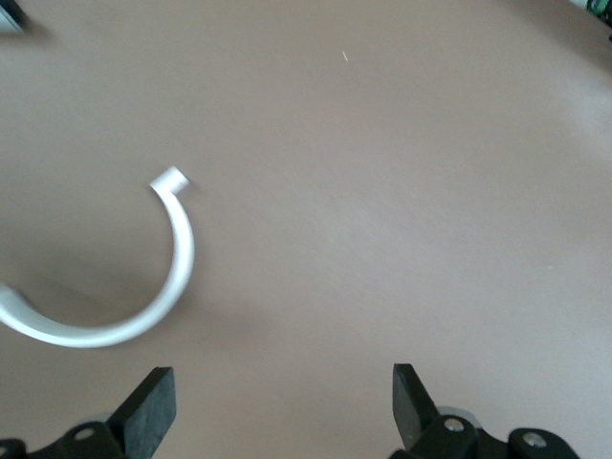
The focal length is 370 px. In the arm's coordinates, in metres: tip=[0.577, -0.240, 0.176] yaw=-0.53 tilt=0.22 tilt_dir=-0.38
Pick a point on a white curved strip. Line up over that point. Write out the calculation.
White curved strip: pixel (177, 259)
Spot straight below the gripper: (254, 289)
Gap right in the image: about -0.067 m
Gap up in the image: about 0.033 m
Image right, in the arm's axes = (cos(yaw), sin(yaw)) = (cos(-0.53), sin(-0.53)) = (0.863, -0.506)
Image up, in the arm's axes = (-sin(yaw), cos(yaw)) = (0.506, 0.863)
Move = gap right * image right + gap up * image up = -0.067 * (0.863, -0.506) + 0.033 * (0.506, 0.863) = (-0.041, 0.062) m
Target = tip + move = (0.577, -0.240) + (-0.041, 0.062) = (0.536, -0.178) m
Length of the move = sqrt((-0.041)^2 + 0.062^2) = 0.074 m
Lined up already (within 0.02 m)? 0.074 >= 0.02, so no
